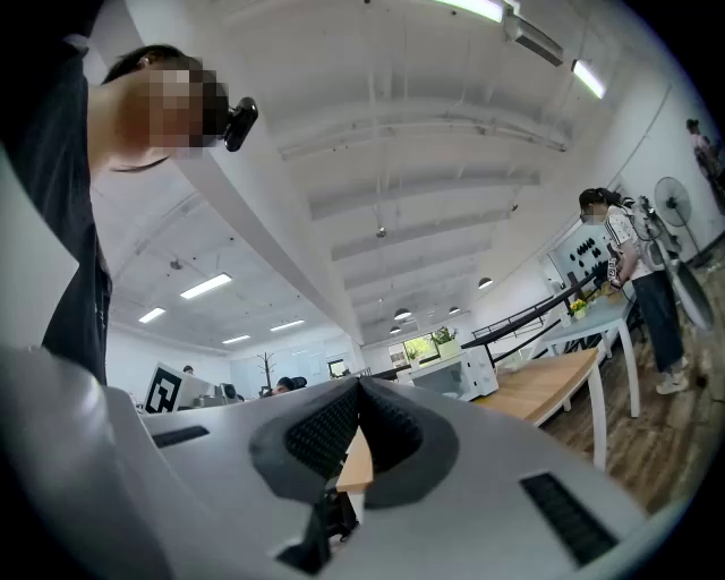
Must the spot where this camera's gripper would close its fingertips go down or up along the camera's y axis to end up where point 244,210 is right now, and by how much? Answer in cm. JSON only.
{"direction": "up", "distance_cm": 59.9}

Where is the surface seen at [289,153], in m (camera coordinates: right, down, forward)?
(-0.855, -1.668, 1.599)

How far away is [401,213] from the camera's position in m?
3.19

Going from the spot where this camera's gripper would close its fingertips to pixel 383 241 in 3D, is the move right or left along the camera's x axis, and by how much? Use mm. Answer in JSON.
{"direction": "right", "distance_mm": 494}

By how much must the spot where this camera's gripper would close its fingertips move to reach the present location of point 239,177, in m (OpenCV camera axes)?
(-0.767, -0.797, 0.717)

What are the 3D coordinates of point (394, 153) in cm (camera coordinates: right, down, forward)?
(47.0, -201.9, 202.4)

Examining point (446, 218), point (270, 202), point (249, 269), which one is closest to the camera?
point (270, 202)

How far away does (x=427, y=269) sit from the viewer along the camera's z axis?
4947 millimetres

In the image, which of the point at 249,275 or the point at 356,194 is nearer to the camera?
the point at 356,194

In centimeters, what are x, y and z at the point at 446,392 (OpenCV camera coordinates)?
(52.3, 60.4, 91.0)

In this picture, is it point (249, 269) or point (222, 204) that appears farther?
point (249, 269)

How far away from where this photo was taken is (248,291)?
138.66 inches

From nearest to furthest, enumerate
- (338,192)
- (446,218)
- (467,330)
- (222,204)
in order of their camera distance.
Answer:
(222,204), (338,192), (446,218), (467,330)

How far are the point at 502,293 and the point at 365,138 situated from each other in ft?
19.86

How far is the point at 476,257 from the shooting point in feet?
16.75

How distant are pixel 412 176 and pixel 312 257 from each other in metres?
2.13

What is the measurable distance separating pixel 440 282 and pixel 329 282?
14.524 ft

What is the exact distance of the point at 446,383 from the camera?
94.0 centimetres

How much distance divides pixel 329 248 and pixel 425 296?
13.527ft

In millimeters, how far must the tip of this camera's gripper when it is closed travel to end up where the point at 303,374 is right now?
5749

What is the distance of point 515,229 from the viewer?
377.3cm

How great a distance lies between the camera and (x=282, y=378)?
170.9 cm

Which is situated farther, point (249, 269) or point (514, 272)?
point (514, 272)

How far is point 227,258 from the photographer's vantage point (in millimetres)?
2681

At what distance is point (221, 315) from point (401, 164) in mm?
5345

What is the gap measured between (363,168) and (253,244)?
1940 mm

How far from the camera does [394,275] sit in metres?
4.70
